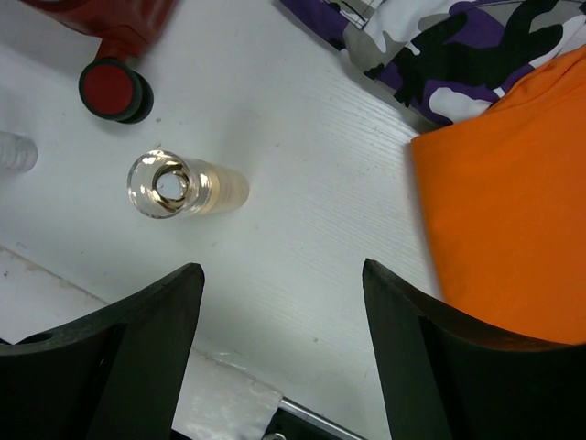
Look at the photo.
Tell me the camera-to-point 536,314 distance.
337 millimetres
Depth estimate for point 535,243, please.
334 millimetres
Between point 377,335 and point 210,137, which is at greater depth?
Point 210,137
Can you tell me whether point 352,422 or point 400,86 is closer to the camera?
Point 400,86
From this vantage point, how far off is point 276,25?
362 millimetres
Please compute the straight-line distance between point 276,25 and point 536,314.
378 millimetres
